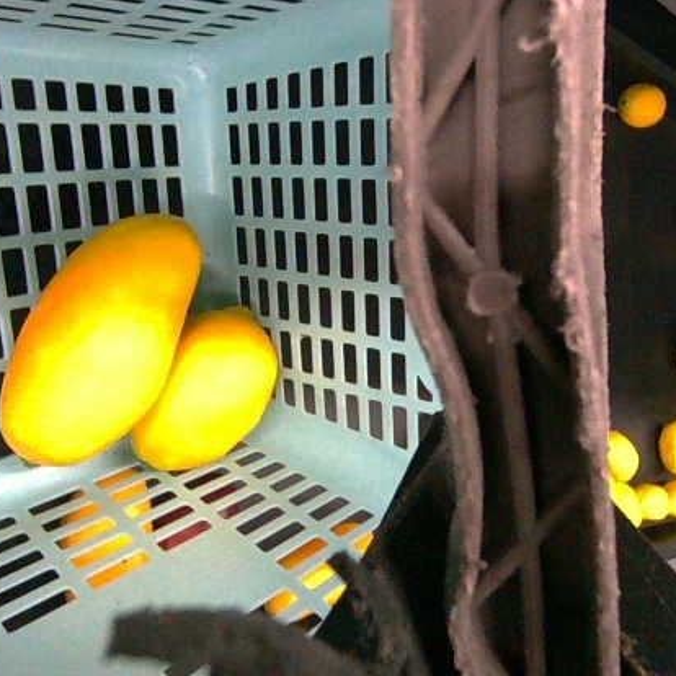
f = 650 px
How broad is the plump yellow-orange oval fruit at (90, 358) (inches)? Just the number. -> 2.1
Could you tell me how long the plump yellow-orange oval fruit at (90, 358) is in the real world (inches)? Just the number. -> 4.1
